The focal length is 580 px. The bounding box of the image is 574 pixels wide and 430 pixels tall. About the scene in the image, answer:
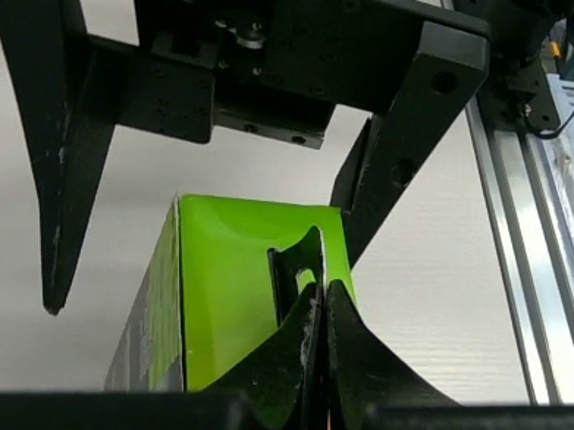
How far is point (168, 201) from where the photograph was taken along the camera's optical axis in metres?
0.399

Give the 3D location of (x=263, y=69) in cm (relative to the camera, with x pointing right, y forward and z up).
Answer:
(-0.7, 18.7, 4.7)

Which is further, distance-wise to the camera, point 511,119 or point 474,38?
point 511,119

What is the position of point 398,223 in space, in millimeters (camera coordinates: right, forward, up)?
(82, 418, -7)

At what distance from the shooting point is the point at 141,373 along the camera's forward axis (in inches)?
7.65

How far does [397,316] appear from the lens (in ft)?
1.254

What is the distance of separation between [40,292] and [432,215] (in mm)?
272

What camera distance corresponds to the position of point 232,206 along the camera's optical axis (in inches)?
6.69

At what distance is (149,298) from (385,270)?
232 millimetres

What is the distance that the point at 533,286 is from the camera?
40.7 cm

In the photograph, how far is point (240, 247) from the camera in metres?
0.163

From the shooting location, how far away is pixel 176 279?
0.154 metres

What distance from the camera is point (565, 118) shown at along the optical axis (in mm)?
496

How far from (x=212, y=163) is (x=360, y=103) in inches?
9.42

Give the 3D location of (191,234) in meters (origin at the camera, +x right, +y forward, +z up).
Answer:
(-0.026, 0.161, -0.005)

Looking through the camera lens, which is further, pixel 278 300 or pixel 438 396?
pixel 278 300

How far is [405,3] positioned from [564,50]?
46.2 centimetres

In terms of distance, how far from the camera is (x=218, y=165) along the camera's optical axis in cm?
42.0

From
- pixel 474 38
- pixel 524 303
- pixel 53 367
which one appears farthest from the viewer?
pixel 524 303

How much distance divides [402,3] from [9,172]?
321 millimetres

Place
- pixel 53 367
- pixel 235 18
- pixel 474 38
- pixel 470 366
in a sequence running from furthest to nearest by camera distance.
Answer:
pixel 470 366
pixel 53 367
pixel 235 18
pixel 474 38

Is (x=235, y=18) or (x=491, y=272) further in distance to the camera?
(x=491, y=272)

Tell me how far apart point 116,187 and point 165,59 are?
21.9cm
